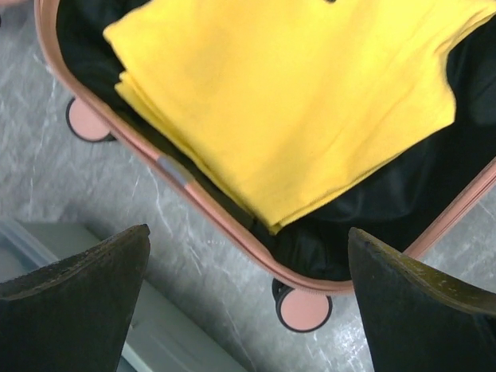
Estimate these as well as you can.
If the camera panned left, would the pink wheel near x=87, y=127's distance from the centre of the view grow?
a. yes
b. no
b. no
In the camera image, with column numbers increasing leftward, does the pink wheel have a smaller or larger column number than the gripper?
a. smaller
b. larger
b. larger
